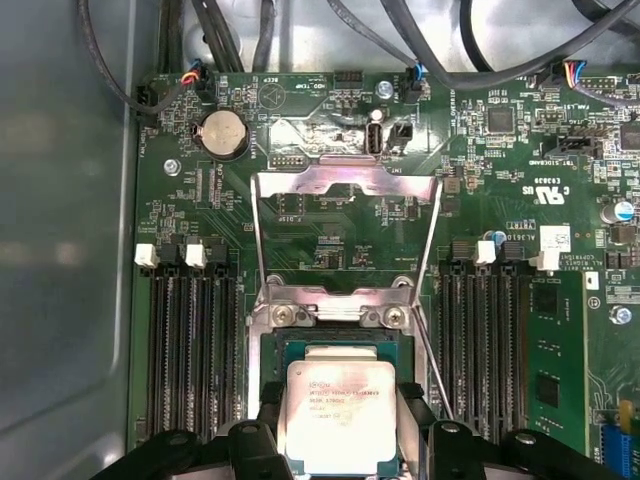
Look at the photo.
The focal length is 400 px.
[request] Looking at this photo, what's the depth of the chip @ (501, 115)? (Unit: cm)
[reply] 17.5cm
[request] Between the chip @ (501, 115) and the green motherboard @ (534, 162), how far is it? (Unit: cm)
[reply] 2.5cm
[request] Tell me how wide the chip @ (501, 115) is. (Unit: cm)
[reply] 1.1cm
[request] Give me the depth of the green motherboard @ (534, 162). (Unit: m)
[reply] 0.173m
